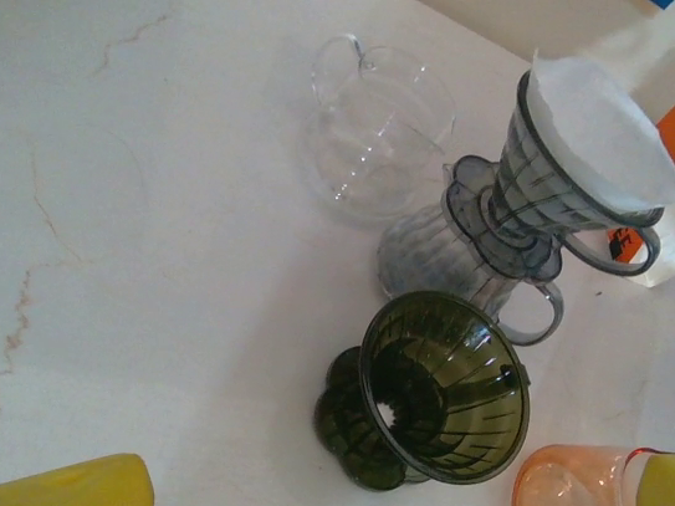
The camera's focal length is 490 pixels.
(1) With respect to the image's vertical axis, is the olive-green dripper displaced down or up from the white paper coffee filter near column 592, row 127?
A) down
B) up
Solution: A
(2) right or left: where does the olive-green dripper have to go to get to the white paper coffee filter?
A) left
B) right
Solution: B
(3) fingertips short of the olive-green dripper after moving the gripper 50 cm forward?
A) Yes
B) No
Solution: B
